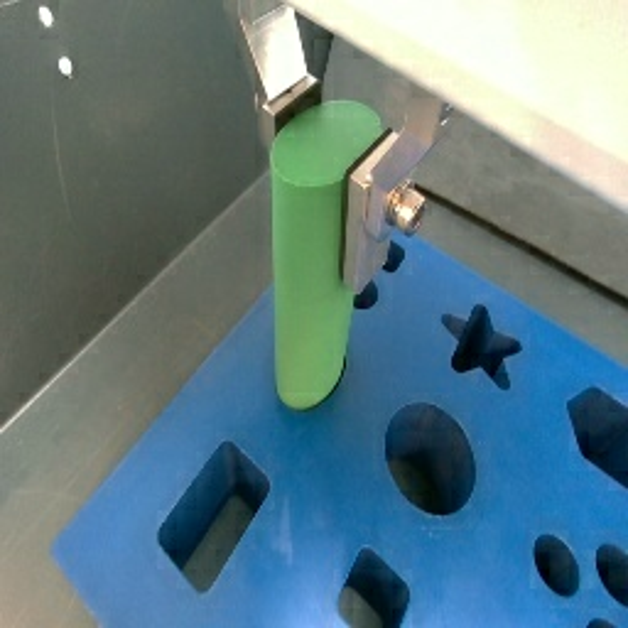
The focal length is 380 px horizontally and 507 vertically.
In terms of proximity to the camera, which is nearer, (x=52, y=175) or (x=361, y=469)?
(x=361, y=469)

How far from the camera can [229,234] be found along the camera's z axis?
1.031 ft

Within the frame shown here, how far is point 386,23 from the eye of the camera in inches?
3.36

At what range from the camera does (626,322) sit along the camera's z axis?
0.30 m

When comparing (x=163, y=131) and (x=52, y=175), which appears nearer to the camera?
(x=52, y=175)

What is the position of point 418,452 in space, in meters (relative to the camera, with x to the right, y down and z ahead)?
(0.060, 0.057, 0.207)

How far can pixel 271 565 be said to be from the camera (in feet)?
0.47

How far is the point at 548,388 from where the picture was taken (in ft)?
0.65

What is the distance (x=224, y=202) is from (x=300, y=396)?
0.20 metres

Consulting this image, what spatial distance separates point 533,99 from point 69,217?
241mm

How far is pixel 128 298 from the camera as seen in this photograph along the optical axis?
0.883 ft

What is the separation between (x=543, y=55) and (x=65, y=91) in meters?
0.23

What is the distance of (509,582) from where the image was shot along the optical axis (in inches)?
5.81

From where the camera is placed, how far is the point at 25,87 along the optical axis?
0.20m

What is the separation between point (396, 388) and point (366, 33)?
131mm

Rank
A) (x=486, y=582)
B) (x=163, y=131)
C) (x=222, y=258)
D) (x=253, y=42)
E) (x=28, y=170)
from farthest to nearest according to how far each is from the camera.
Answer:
1. (x=222, y=258)
2. (x=163, y=131)
3. (x=28, y=170)
4. (x=486, y=582)
5. (x=253, y=42)

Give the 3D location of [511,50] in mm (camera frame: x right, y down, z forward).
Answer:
(39, -38, 73)

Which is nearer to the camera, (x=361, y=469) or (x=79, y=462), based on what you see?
(x=361, y=469)

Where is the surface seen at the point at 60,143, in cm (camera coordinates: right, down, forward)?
(-14.0, -7.2, 21.4)

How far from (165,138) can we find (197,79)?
0.140 feet

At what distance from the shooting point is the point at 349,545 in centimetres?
15.0

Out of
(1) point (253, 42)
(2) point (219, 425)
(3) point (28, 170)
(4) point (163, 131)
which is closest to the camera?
(1) point (253, 42)

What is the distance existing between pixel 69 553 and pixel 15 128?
0.16 m
